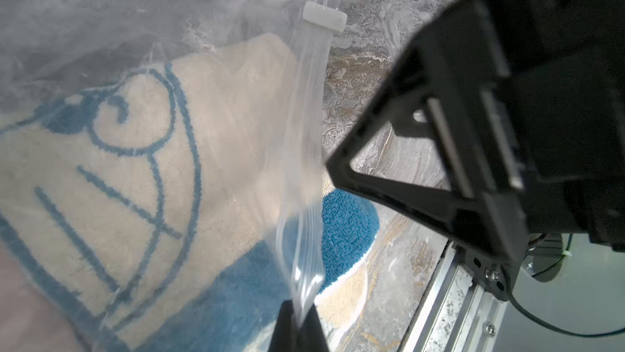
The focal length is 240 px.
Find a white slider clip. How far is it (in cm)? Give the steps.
Pixel: (324, 17)
Edges: (303, 8), (345, 26)
Size in pixels = √((345 - 303)² + (26 - 8)²) = 46 px
Physical size ≈ 4.7 cm
Distance from the camera = focal length · physical size / size in pixels = 240 · 4.7 / 46 = 24.5 cm
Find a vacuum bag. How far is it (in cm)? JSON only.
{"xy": [71, 29], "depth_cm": 18.0}
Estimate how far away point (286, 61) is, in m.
0.229
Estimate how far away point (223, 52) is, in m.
0.210
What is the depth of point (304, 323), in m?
0.079
